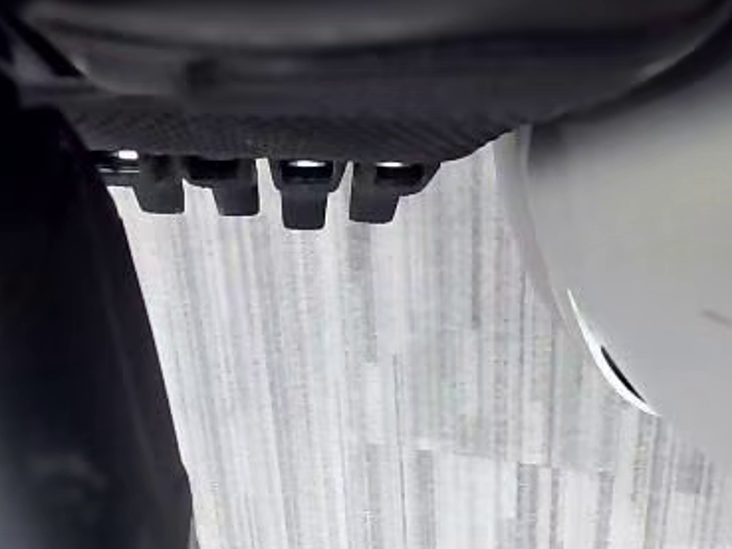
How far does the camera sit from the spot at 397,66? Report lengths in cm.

5.5

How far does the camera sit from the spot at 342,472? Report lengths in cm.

81.5

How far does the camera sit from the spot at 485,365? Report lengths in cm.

71.9

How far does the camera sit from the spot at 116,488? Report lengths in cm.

6.5

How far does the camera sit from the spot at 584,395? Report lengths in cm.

70.8

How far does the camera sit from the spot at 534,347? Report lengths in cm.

69.7

